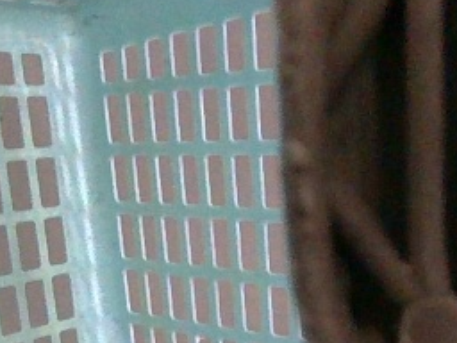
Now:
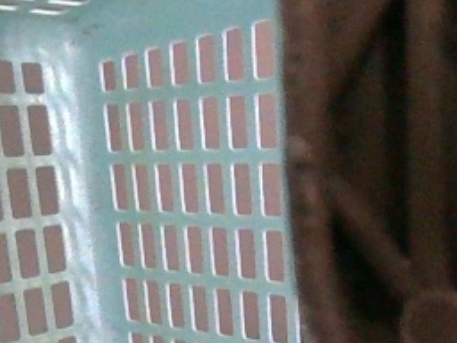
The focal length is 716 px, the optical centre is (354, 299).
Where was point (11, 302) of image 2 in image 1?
[12, 295]
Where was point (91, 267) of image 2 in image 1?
[92, 258]
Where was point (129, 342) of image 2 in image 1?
[130, 334]
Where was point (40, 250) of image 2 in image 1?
[40, 243]
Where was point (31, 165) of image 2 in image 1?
[31, 157]
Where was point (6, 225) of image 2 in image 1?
[6, 218]
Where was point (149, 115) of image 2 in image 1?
[149, 106]
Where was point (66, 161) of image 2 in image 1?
[67, 153]
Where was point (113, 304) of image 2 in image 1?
[114, 296]
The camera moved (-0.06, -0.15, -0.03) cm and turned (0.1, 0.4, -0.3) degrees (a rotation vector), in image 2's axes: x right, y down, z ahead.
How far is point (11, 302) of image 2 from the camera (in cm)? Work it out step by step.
Match in image 1: (12, 295)
Lens distortion: small
Corrected for the turn = (12, 295) rotated by (-0.1, -0.4, 0.3) degrees = (6, 294)
Disparity in y = 294 - 302 = -8 px, too small to triangulate
Estimated depth ≈ 32.3 cm
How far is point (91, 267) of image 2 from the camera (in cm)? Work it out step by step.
Match in image 1: (92, 258)
Lens distortion: small
Corrected for the turn = (92, 258) rotated by (-0.1, -0.4, 0.3) degrees = (87, 258)
Disparity in y = 258 - 267 = -9 px, too small to triangulate
Estimated depth ≈ 35.1 cm
